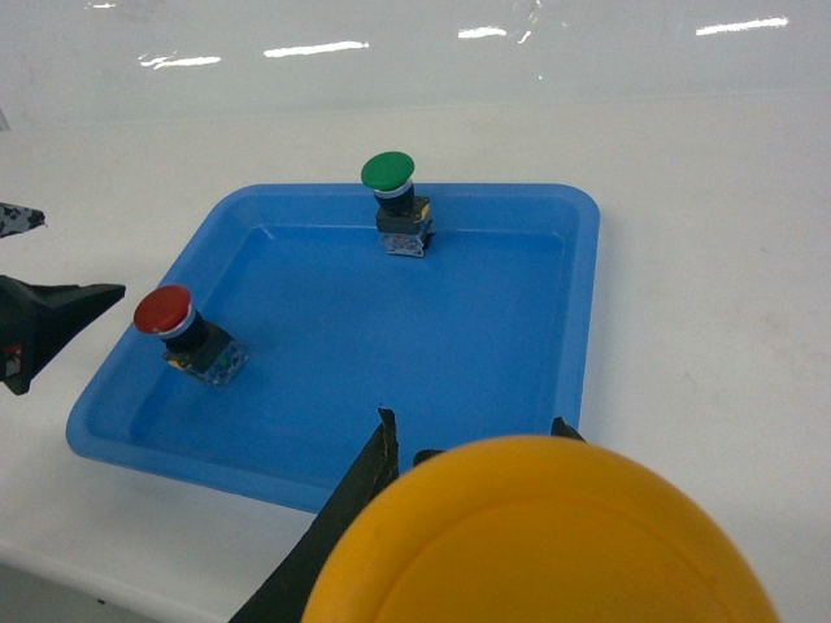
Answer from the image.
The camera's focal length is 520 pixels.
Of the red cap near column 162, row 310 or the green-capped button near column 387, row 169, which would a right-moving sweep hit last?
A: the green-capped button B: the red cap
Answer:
A: the green-capped button
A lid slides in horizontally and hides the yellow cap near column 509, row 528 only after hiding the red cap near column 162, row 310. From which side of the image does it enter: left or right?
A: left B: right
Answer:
A: left
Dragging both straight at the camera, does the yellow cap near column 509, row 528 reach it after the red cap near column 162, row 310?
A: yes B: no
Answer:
B: no
